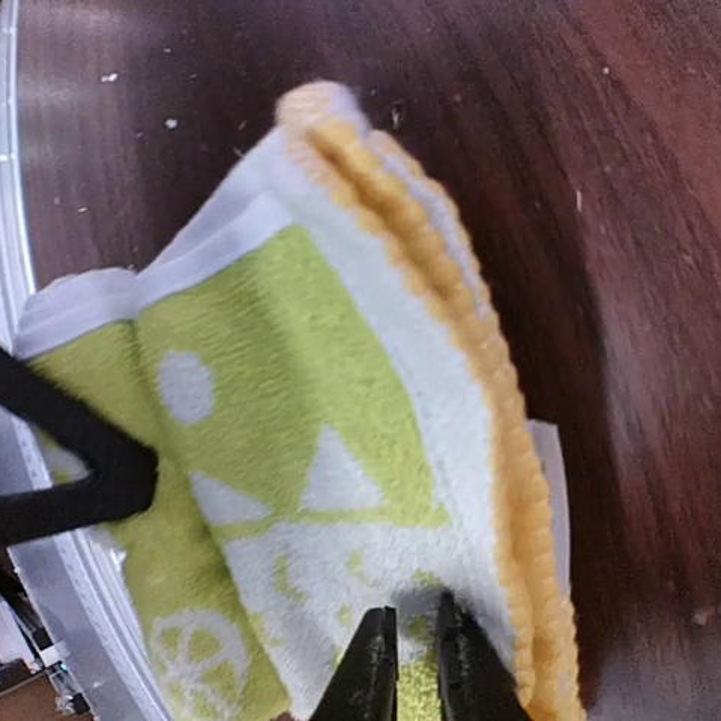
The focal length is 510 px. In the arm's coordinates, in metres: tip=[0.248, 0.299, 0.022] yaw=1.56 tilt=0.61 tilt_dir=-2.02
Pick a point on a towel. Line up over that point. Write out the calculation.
Towel: at (307, 353)
Spot straight below the gripper: (418, 630)
Gap right in the image ≈ -0.016 m
Gap up in the image ≈ 0.057 m
Image right, in the arm's axes = (cos(yaw), sin(yaw)) = (cos(1.56), sin(1.56)) = (0.011, 1.000)
Image up, in the arm's axes = (-sin(yaw), cos(yaw)) = (-1.000, 0.011)
Move = gap right × image right + gap up × image up = -0.016 × (0.011, 1.000) + 0.057 × (-1.000, 0.011) = (-0.057, -0.015) m
Goal = tip + move = (0.248, 0.299) + (-0.057, -0.015) = (0.191, 0.284) m
Distance to move = √((-0.057)² + (-0.015)²) = 0.059 m
Already lined up (within 0.02 m)? 0.059 ≥ 0.02, so no
